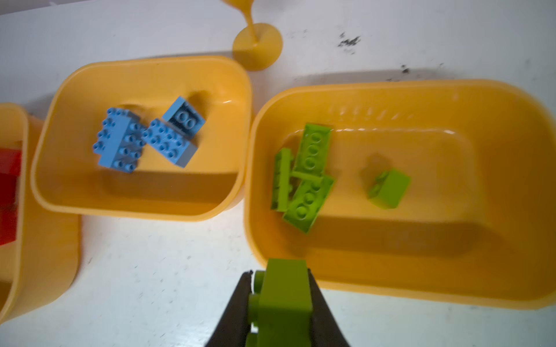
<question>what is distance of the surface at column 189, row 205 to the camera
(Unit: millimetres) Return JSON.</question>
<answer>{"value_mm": 244}</answer>
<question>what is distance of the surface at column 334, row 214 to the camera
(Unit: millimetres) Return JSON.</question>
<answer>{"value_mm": 218}</answer>
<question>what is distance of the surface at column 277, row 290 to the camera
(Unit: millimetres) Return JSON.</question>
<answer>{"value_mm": 78}</answer>
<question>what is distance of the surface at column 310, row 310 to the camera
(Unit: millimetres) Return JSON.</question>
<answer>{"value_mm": 68}</answer>
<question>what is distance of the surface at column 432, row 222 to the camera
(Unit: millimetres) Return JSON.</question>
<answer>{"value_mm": 203}</answer>
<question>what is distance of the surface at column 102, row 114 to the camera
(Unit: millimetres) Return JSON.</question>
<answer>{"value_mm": 274}</answer>
